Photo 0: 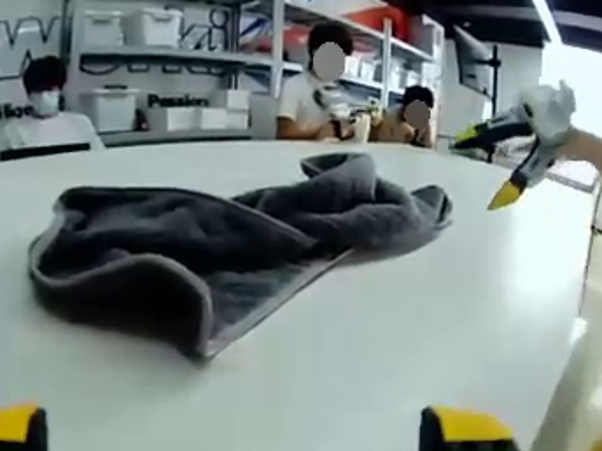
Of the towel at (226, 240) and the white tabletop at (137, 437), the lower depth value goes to the white tabletop.
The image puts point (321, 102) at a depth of 197.4 centimetres.
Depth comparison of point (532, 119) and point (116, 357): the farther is point (532, 119).
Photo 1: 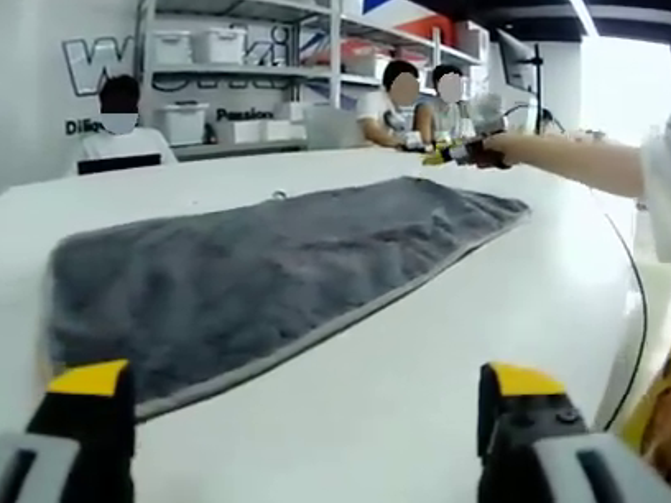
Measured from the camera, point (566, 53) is 397.7 centimetres away.
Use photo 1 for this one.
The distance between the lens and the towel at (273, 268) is 31.9 centimetres.
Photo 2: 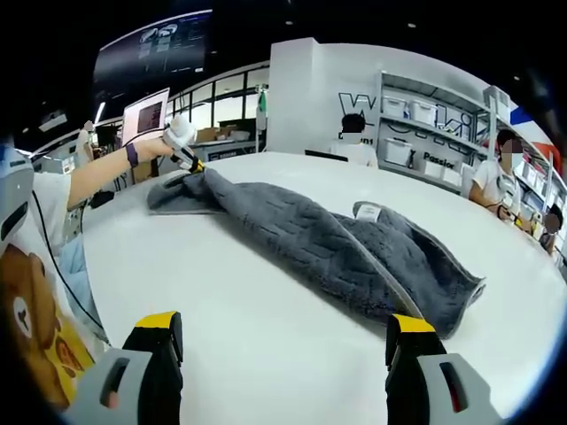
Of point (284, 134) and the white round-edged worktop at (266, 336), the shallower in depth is the white round-edged worktop at (266, 336).
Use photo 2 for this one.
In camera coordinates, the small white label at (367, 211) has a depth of 24.5 centimetres.
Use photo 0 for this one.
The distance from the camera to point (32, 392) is 13.9 centimetres.
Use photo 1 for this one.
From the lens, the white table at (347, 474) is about 13.9 centimetres away.
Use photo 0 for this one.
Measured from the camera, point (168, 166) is 77.7 centimetres away.
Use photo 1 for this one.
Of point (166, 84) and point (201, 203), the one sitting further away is point (166, 84).
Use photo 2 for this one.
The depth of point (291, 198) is 27.3 centimetres.
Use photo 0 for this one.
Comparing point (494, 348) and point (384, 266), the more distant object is point (384, 266).
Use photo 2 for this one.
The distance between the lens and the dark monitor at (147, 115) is 53.5 centimetres.
